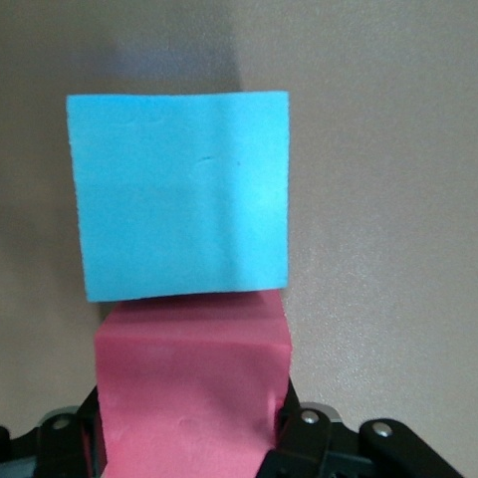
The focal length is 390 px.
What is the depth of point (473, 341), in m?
0.183
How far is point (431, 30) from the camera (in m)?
0.157
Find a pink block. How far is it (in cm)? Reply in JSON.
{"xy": [192, 367], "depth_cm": 11.6}
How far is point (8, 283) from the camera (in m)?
0.183
